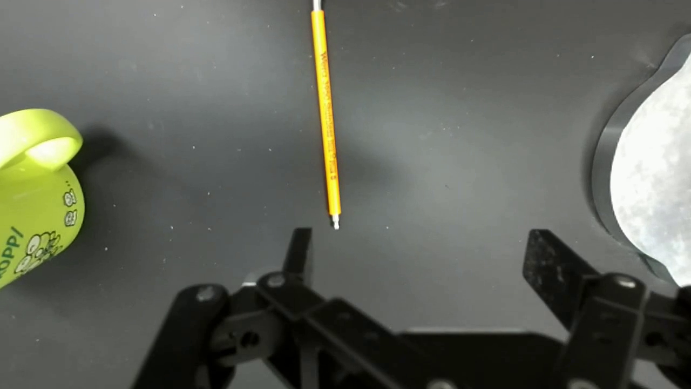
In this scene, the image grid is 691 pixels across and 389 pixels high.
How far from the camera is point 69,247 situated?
0.864 feet

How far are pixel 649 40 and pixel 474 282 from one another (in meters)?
0.213

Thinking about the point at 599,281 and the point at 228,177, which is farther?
the point at 228,177

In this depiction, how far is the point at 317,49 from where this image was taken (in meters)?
0.252

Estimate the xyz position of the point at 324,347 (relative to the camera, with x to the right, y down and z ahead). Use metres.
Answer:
(-0.005, 0.034, 0.089)

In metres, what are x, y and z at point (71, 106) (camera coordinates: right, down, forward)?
(-0.171, -0.056, 0.246)

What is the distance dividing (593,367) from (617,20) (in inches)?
11.40

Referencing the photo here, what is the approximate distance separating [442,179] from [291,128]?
0.112 m

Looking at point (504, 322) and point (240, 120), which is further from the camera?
point (504, 322)

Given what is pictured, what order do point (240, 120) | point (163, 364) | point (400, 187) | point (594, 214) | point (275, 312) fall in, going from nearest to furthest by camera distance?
point (163, 364) < point (275, 312) < point (240, 120) < point (400, 187) < point (594, 214)

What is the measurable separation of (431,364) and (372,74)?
22.0 centimetres

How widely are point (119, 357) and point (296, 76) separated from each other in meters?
0.234

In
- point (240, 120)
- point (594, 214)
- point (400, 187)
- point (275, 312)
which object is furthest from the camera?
point (594, 214)

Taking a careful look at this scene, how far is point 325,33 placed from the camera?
255 millimetres

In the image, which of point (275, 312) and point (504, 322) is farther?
point (504, 322)

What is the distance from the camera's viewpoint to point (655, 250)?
0.289 metres

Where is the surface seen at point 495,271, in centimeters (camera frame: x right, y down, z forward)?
(11.4, 5.7, 30.4)

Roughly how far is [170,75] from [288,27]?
0.263ft

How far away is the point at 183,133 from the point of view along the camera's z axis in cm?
25.7

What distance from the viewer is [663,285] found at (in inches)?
12.70

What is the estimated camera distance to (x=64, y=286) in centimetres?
26.8

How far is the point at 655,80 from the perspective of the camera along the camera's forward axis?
0.274 metres

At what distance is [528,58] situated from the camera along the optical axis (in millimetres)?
273
